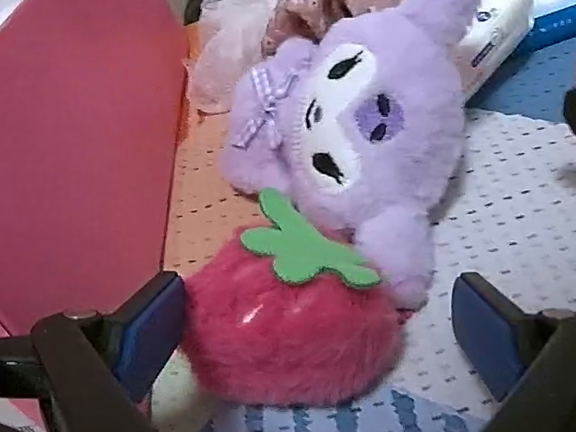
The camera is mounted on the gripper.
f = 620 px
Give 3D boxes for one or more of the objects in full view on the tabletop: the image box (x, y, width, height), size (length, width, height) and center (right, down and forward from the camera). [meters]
1. red plush strawberry: [184, 190, 218, 216], [0.045, 0.037, 0.043], [0.001, 0.032, 0.155] m

